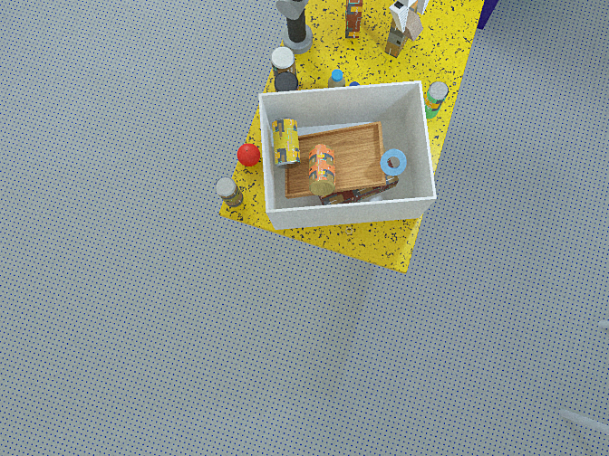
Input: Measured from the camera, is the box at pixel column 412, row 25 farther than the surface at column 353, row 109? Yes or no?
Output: No
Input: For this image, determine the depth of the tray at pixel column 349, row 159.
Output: 1.27 m
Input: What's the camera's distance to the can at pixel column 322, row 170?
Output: 1.20 m
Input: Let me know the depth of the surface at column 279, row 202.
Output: 1.36 m
